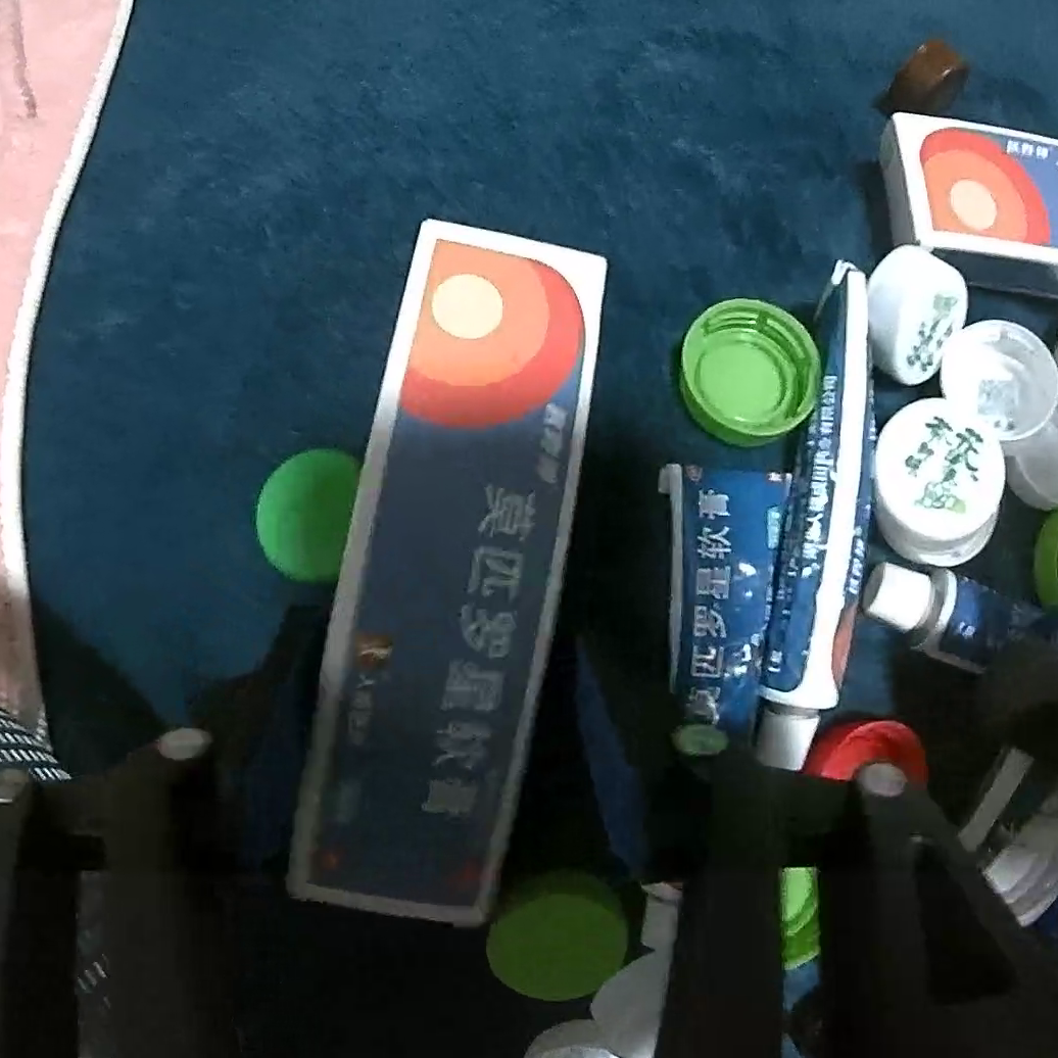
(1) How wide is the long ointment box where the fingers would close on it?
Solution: About 3.6 cm.
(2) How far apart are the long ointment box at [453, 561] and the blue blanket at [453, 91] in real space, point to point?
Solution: About 13.2 cm.
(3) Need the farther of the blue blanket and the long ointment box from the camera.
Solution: The blue blanket.
